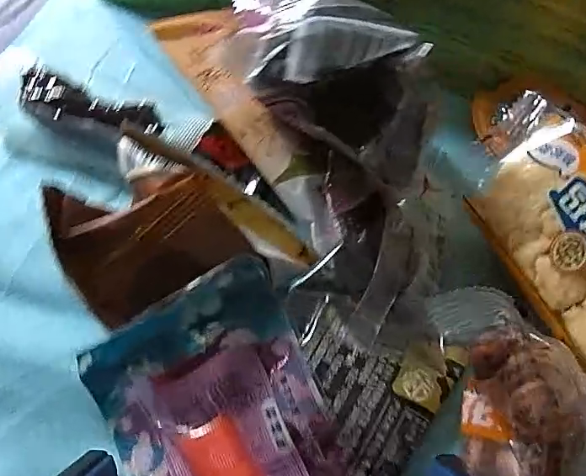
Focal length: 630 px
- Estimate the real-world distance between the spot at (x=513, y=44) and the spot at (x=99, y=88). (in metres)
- Looks like 0.155 m.
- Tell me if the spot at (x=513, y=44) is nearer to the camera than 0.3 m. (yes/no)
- Yes.
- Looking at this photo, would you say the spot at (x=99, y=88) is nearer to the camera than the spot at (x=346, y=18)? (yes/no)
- No.
